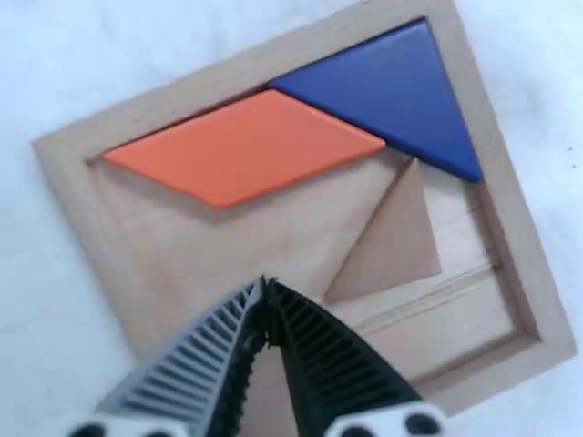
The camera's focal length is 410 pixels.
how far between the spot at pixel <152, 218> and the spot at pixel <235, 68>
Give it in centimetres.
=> 4.8
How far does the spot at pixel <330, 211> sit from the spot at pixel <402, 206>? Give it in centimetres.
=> 2.2
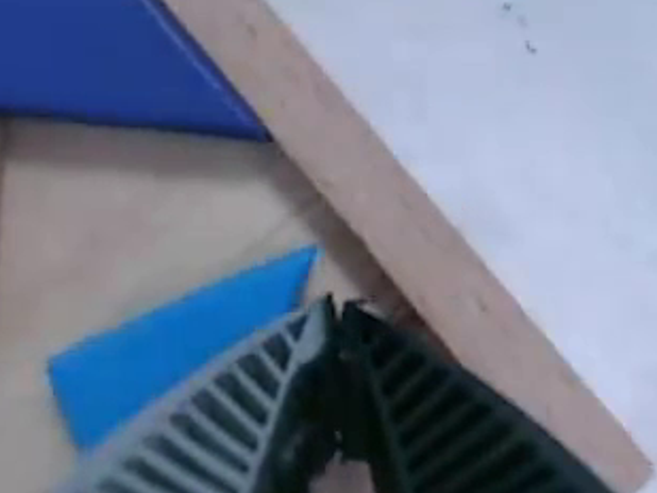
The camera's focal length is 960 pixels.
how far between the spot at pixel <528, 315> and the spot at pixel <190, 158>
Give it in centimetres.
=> 4.8
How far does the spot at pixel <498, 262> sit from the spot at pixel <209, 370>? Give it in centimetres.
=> 4.0
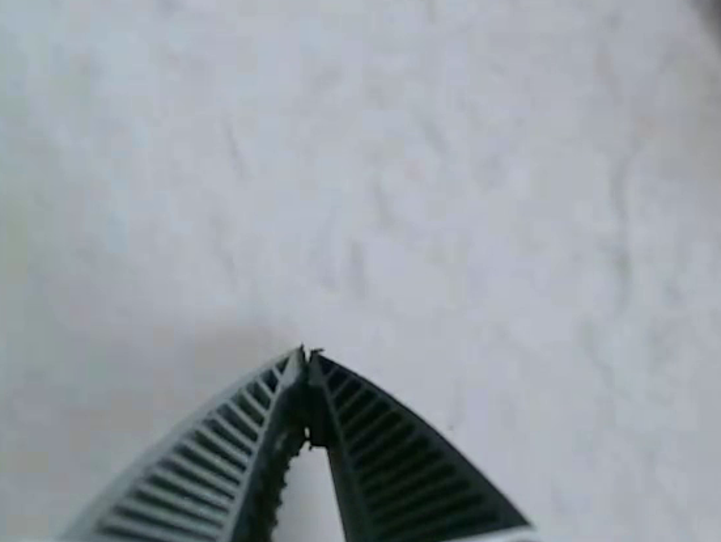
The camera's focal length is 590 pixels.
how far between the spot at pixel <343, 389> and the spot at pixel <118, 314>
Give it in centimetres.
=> 6.5
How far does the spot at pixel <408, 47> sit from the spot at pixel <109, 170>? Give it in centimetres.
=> 8.2
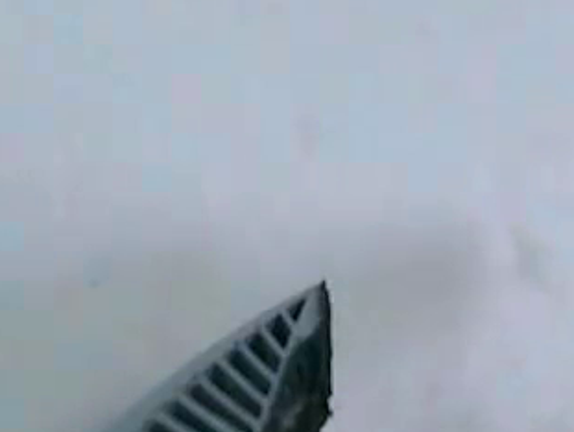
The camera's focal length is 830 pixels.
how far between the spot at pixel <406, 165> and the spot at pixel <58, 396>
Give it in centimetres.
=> 7.0
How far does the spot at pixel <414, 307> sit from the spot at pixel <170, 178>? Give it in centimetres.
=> 4.8
